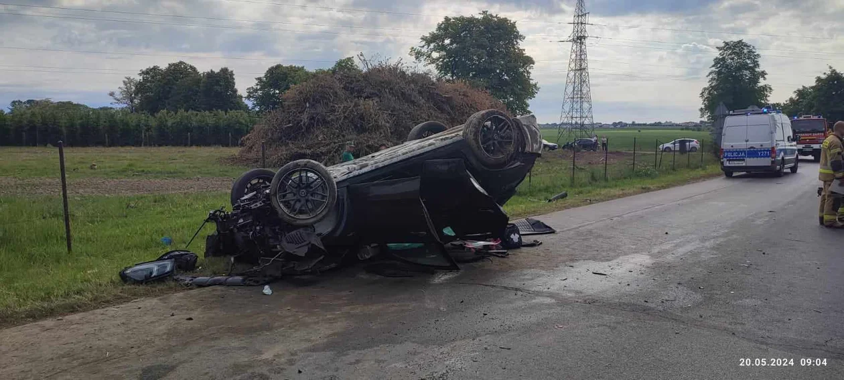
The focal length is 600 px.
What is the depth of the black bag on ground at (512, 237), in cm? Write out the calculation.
Edge pixels: (511, 223), (511, 249)
True span: about 37.2 cm
Apparent span = 249 - 223 = 26 px
Depth = focal length * true span / apparent span = 600 * 37.2 / 26 = 858.5 cm
